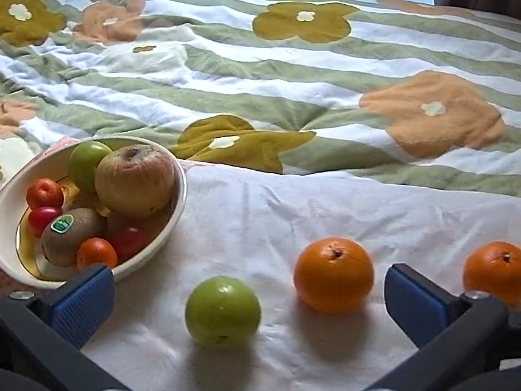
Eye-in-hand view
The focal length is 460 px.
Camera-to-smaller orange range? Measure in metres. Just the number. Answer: 0.296
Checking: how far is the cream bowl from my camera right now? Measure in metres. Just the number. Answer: 0.386
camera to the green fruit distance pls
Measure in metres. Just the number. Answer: 0.294
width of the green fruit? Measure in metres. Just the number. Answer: 0.053
